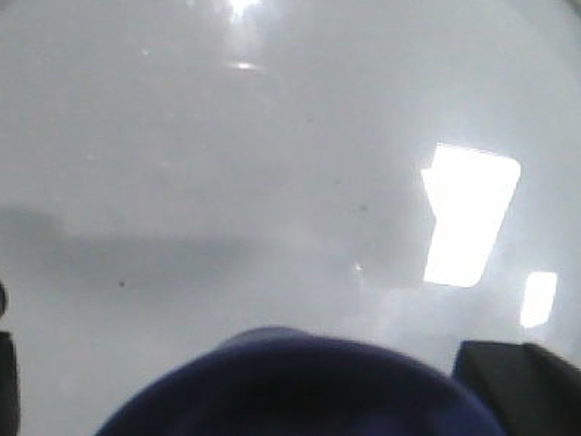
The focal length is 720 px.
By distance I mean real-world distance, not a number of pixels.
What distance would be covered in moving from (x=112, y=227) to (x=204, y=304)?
25 mm

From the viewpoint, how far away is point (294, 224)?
142 millimetres

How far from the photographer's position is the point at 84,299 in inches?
5.61

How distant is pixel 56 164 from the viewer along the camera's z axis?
13.1cm

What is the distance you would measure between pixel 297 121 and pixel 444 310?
5.3 centimetres

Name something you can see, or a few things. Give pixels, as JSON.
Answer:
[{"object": "round glass lid", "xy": [205, 196]}]

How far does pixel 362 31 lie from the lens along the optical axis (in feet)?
0.424

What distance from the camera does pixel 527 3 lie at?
13.1 centimetres

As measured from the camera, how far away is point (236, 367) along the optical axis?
0.088 meters

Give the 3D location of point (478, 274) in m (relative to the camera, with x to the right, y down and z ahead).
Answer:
(0.038, 0.012, 0.153)

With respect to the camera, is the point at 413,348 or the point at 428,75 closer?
the point at 428,75

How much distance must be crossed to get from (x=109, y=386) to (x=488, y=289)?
0.082 meters

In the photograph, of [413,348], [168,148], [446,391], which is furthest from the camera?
[413,348]

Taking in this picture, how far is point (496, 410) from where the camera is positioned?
0.092m

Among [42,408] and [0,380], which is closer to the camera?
[0,380]

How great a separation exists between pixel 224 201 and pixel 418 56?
4.4cm

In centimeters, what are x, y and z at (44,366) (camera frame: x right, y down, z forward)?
(-5.1, 3.1, 14.7)

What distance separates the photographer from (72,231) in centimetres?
13.6
